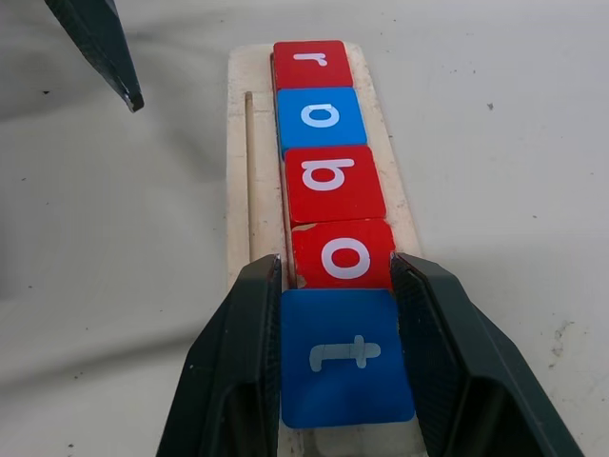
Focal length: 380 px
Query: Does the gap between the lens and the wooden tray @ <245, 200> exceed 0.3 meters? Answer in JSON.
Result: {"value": false}
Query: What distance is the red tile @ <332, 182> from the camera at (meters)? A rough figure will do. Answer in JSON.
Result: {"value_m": 0.13}
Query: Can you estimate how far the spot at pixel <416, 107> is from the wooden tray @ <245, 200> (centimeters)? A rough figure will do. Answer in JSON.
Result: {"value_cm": 9}
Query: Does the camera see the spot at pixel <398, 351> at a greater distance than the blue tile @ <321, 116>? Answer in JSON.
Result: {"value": false}
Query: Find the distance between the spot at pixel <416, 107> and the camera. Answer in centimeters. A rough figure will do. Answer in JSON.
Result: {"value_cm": 17}
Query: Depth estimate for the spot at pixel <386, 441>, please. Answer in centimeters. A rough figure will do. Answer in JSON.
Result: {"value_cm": 9}
